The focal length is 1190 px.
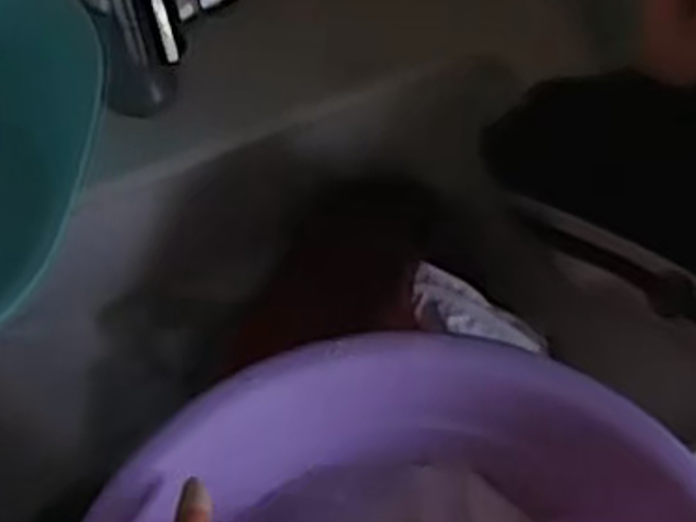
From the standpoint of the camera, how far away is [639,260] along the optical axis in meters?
0.70

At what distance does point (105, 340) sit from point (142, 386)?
0.168 feet

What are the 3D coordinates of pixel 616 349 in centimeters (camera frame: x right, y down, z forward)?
(16.8, 5.6, 74.0)

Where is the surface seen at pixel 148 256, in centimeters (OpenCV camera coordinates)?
(-14.3, -0.3, 85.3)

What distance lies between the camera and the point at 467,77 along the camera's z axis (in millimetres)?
849

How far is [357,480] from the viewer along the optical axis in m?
0.63

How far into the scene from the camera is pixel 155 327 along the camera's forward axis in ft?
2.75

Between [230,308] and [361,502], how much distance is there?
246 mm

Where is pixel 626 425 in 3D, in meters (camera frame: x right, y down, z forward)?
(0.127, 0.076, 0.540)

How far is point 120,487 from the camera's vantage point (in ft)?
1.78

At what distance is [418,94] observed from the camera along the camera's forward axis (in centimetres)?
84.8

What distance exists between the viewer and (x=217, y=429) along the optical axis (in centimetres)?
55.4

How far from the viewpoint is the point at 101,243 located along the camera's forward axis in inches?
33.11

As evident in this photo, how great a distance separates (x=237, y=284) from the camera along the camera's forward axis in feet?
2.73
